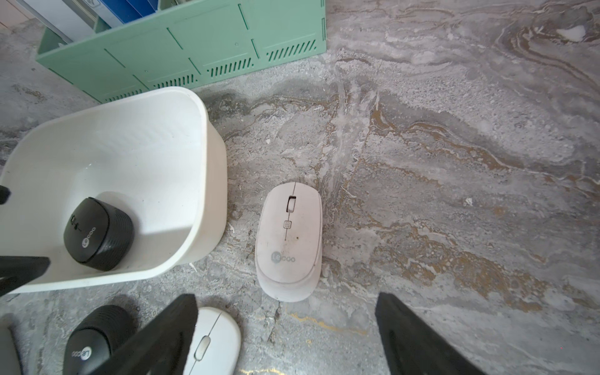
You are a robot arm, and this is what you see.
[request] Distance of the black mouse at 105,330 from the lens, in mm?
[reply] 195 mm
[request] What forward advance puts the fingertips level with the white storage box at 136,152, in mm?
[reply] 206 mm
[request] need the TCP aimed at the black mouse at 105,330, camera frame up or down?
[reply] down
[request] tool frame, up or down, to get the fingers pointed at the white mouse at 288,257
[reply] down
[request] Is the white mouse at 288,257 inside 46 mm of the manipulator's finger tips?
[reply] nope
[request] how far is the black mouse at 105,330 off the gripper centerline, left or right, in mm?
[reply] 171 mm to the left
